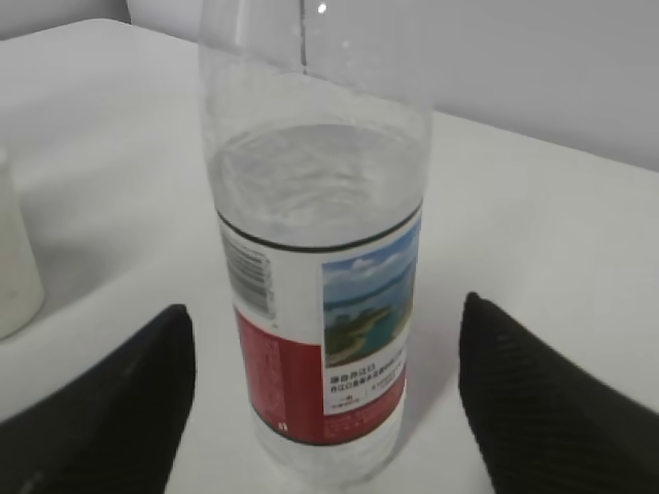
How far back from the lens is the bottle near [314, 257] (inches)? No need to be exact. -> 5in
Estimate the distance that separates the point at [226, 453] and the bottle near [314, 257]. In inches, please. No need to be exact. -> 5in
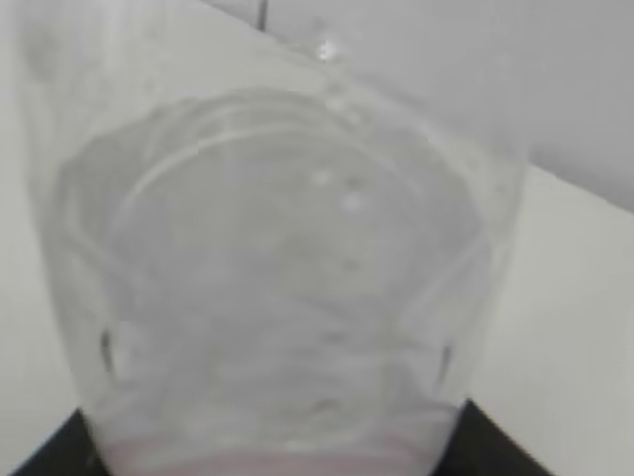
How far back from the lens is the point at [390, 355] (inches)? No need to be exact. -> 12in
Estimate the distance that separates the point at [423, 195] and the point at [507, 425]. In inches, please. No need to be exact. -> 6in
